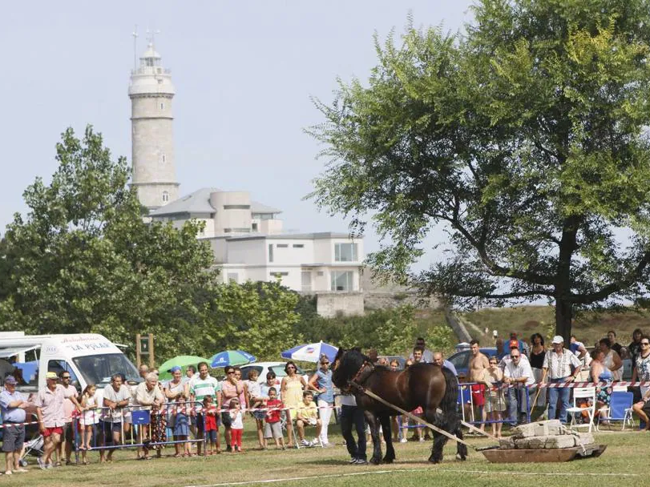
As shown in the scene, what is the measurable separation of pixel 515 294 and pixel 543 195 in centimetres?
377

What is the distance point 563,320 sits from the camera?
107 ft

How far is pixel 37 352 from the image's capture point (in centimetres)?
3392

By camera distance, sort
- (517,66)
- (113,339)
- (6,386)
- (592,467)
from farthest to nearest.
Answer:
(113,339) > (517,66) > (6,386) > (592,467)

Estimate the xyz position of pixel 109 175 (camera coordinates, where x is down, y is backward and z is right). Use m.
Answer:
(-3.13, -62.42, -9.97)

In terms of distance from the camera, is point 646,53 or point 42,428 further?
point 646,53

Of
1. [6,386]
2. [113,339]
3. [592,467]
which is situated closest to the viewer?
[592,467]

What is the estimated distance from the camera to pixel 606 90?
3022cm

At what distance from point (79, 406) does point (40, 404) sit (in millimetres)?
1199

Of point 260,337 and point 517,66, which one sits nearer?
point 517,66

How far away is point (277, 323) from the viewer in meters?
62.6

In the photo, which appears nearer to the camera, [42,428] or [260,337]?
[42,428]

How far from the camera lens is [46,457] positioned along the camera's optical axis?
2547 cm

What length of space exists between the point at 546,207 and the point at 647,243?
2494 millimetres

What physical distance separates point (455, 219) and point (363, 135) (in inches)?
120

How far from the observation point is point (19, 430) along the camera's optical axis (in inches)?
977

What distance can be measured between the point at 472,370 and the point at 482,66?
7.80 metres

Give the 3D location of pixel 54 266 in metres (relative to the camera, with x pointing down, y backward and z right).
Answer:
(1.02, -60.11, -12.06)

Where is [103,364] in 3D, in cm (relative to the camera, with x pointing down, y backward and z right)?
(292, -3269, -535)

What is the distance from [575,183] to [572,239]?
274cm

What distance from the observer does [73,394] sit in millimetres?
26336

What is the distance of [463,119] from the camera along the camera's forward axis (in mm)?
30288

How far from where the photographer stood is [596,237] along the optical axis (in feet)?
103
